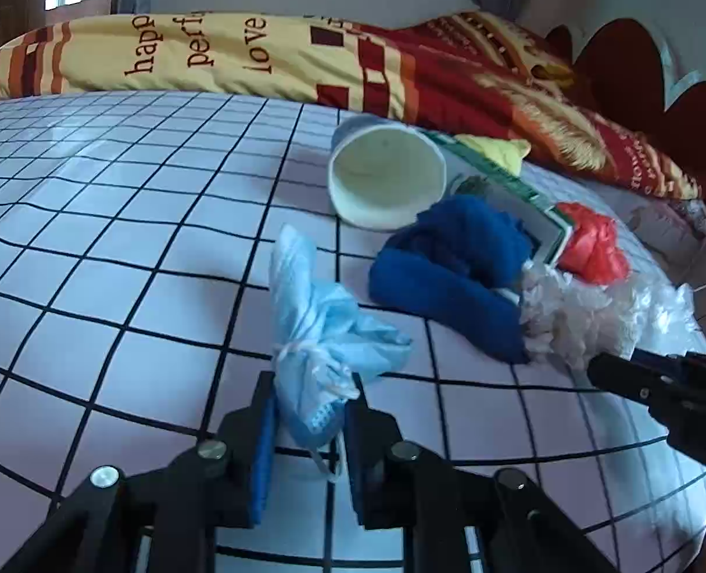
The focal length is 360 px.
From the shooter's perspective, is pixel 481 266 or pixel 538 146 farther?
pixel 538 146

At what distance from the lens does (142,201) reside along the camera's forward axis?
19.3cm

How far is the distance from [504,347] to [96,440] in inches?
7.11

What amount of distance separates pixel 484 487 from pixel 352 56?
510 millimetres

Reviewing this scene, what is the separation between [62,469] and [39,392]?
3.5 centimetres

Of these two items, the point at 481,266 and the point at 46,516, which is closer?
the point at 46,516

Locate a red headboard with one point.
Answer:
(629, 76)

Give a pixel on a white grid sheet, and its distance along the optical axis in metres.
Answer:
(85, 246), 0.153 metres

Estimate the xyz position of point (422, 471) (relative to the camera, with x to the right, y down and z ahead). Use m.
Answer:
(0.017, 0.041, 0.071)

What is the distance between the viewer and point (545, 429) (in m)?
0.14

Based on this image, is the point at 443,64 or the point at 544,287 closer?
the point at 544,287

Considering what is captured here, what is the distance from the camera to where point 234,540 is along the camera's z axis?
0.273 feet

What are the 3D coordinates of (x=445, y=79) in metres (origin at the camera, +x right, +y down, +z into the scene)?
(0.147, -0.307, 0.455)

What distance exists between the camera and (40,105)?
0.30m

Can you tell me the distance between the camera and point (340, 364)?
115 mm

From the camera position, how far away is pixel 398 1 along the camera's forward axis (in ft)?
4.64

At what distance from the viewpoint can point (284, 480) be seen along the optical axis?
10.3 centimetres

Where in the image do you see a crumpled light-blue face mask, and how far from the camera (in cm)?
(317,327), 12.0 cm

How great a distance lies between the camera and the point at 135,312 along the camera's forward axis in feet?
0.44

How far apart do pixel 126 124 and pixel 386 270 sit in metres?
0.31
